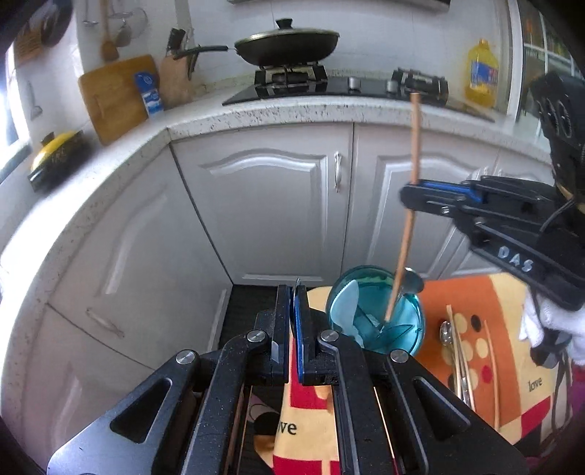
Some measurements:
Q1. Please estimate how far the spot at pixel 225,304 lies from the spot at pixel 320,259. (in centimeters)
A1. About 42.1 centimetres.

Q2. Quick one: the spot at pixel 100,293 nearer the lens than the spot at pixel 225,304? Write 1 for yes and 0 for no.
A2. 1

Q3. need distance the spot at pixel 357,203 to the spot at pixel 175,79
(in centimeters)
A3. About 78.5 centimetres.

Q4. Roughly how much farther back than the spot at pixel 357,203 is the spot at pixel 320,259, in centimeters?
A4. About 18.8 centimetres.

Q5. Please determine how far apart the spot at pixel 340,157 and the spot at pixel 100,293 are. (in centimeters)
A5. About 56.7 centimetres.

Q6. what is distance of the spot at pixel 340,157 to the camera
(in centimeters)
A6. About 48.3 centimetres.

